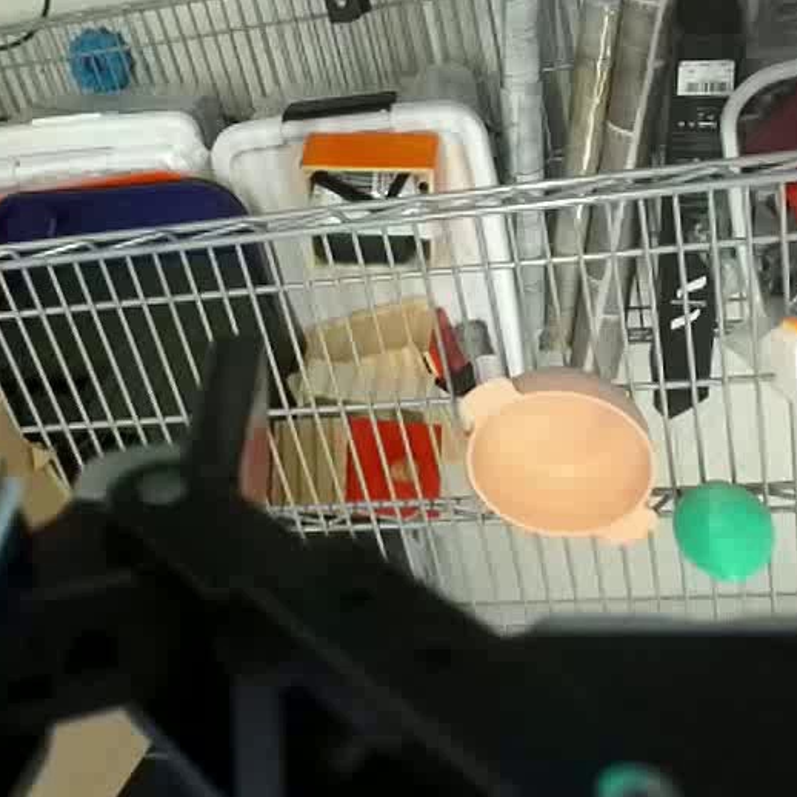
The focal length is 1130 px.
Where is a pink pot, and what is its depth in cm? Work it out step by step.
Pixel: (560, 460)
Endpoints: (467, 461), (653, 452)
Size in the image = √((653 - 467)² + (461 - 452)²) = 186 px
Real size ≈ 11.7 cm
Depth = focal length · real size / size in the image = 1130 · 11.7 / 186 = 71.1 cm
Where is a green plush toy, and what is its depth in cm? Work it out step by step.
Pixel: (723, 530)
Endpoints: (722, 482), (722, 582)
Size in the image = 582 - 482 = 100 px
Real size ≈ 6.6 cm
Depth = focal length · real size / size in the image = 1130 · 6.6 / 100 = 74.6 cm
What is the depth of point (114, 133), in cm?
123.4
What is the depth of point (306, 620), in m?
0.09
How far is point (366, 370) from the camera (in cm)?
119.8
